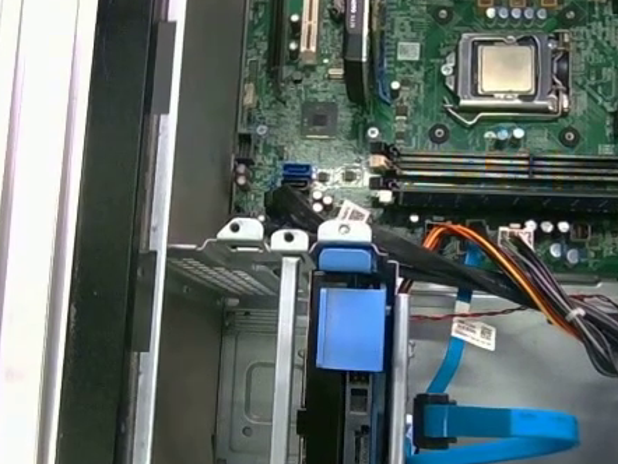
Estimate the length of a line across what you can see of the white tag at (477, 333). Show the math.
Actual span ≈ 2.3 cm
Endpoints: (454, 324), (496, 340)
Span in the image = √((496 − 454)² + (340 − 324)²) = 45 px
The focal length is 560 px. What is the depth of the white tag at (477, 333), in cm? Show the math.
Distance = focal length × actual span / span in the image = 560 × 2.3 / 45 = 28.6 cm
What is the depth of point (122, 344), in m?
0.166
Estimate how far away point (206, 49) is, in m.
0.266
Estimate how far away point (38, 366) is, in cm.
35.0
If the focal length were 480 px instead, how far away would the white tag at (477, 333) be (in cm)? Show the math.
Distance = focal length × actual span / span in the image = 480 × 2.3 / 45 = 24.5 cm
